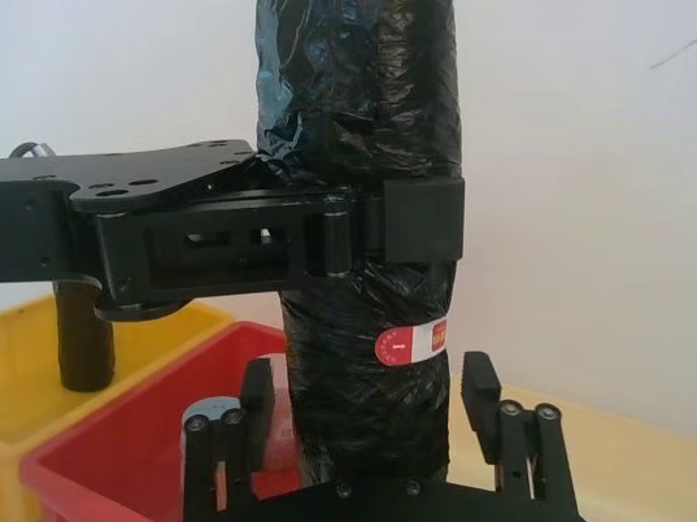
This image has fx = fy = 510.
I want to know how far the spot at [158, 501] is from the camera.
The spot at [158, 501] sits 364 millimeters from the camera.
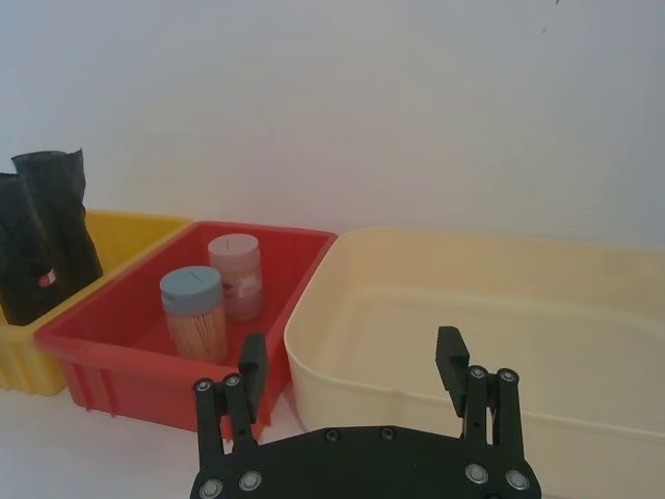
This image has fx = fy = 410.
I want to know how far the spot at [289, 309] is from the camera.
The spot at [289, 309] sits 318 millimeters from the camera.
